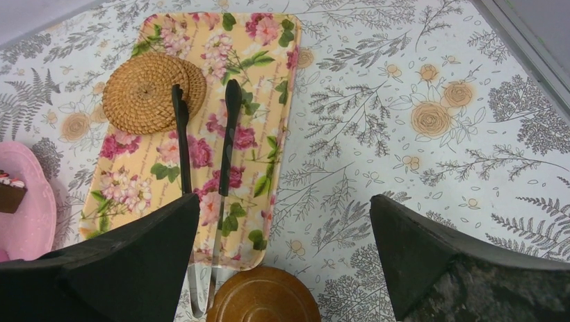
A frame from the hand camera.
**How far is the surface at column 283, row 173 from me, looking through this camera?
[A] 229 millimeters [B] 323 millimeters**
B

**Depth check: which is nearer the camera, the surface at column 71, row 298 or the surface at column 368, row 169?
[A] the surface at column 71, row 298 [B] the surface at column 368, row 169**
A

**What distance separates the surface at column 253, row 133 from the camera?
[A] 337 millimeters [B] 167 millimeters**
A

